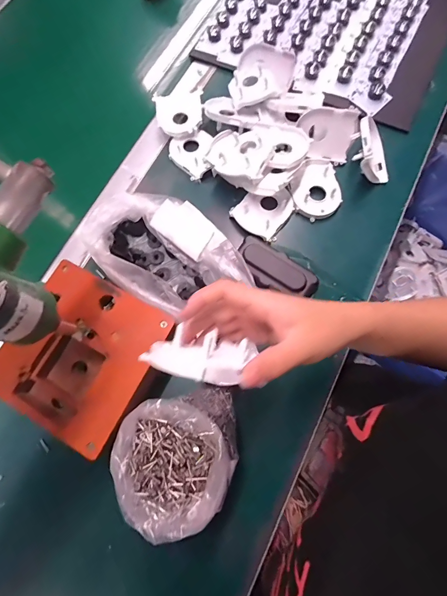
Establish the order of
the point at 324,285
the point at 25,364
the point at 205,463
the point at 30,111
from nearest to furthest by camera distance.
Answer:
the point at 205,463 < the point at 25,364 < the point at 324,285 < the point at 30,111

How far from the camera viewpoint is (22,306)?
213mm

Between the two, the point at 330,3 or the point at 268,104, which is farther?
the point at 330,3

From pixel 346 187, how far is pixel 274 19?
307 mm

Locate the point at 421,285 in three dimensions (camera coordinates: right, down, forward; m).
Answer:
(0.469, -0.033, 0.782)

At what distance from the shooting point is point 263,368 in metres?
0.225

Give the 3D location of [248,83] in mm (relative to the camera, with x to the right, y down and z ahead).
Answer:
(37, -321, 466)

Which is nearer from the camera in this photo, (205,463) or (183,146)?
(205,463)

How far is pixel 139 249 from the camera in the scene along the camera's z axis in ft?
1.444

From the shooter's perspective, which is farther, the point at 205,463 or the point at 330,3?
the point at 330,3

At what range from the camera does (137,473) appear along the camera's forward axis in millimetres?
311

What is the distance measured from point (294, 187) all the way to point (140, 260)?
0.229m

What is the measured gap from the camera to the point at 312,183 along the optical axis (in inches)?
17.11

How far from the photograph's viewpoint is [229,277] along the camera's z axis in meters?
0.390

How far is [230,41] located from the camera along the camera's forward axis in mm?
489

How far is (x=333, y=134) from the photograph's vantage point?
0.437 meters

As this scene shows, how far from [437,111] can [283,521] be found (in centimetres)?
57.8

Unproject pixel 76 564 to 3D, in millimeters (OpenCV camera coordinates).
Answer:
(-186, 333, 439)

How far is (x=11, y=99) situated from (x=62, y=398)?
592 mm

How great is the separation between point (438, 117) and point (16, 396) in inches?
25.62

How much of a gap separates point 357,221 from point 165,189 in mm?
271

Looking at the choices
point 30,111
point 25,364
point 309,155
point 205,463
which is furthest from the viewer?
point 30,111

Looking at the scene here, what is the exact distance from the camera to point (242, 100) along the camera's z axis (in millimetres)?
443
